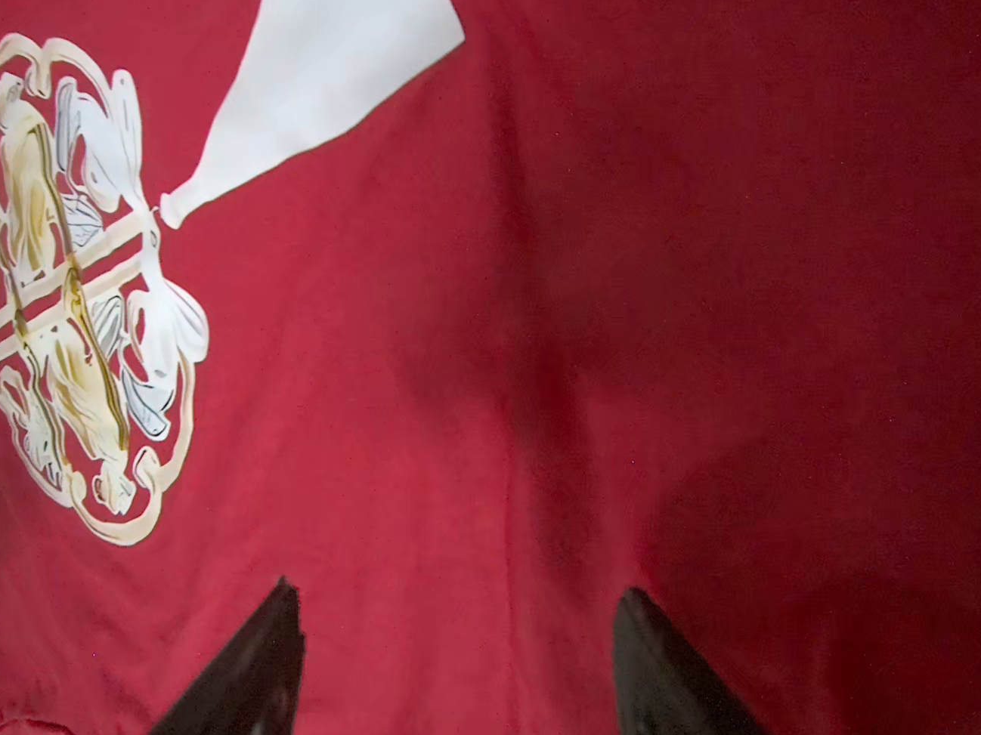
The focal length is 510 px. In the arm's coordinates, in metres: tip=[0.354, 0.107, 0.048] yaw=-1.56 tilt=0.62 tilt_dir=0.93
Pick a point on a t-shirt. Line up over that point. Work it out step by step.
T-shirt: at (729, 304)
Where the gripper would land: (521, 528)
Error right in the picture ≈ 0.043 m
Error up in the picture ≈ 0.053 m
Picture right, in the arm's axes = (cos(yaw), sin(yaw)) = (cos(-1.56), sin(-1.56)) = (0.011, -1.000)
Picture up, in the arm's axes = (-sin(yaw), cos(yaw)) = (1.000, 0.011)
Move = error right × picture right + error up × picture up = 0.043 × (0.011, -1.000) + 0.053 × (1.000, 0.011) = (0.053, -0.042) m
Target = tip + move = (0.354, 0.107) + (0.053, -0.042) = (0.407, 0.065) m
Distance to move = √(0.053² + (-0.042)²) = 0.068 m
Already lined up (within 0.02 m)? 0.068 ≥ 0.02, so no
